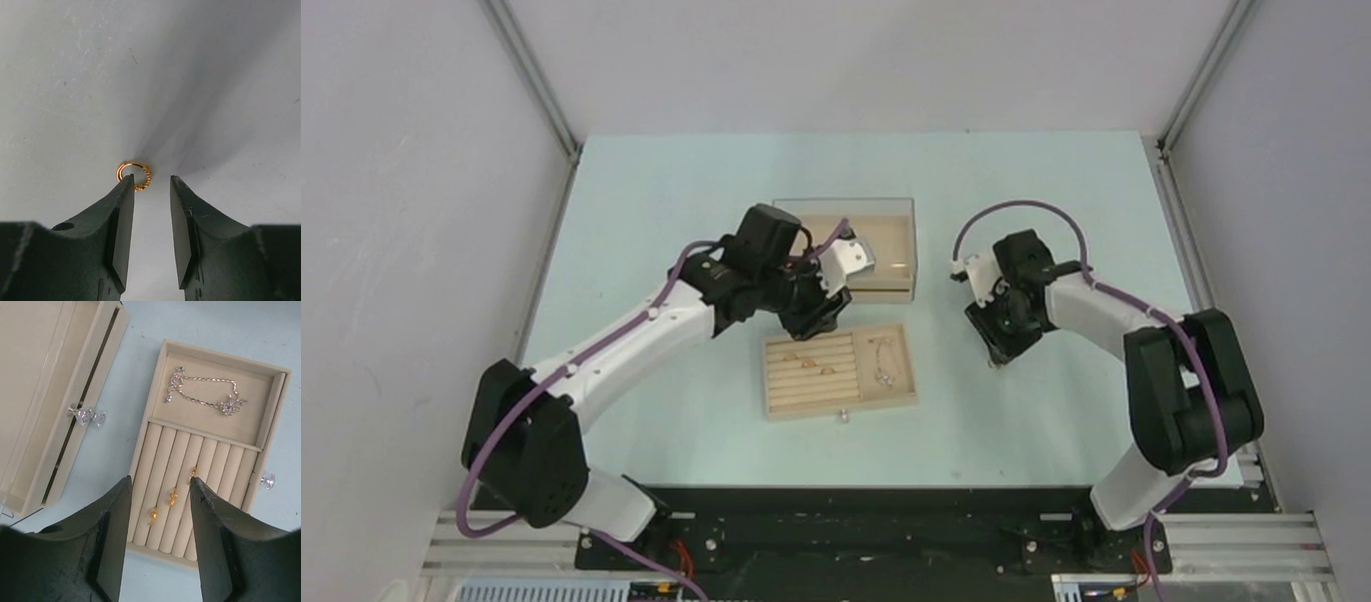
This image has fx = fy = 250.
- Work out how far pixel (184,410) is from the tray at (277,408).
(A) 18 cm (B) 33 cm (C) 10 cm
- (C)
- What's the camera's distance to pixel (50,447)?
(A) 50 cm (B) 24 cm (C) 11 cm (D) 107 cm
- (B)
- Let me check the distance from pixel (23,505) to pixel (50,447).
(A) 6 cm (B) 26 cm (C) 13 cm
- (A)
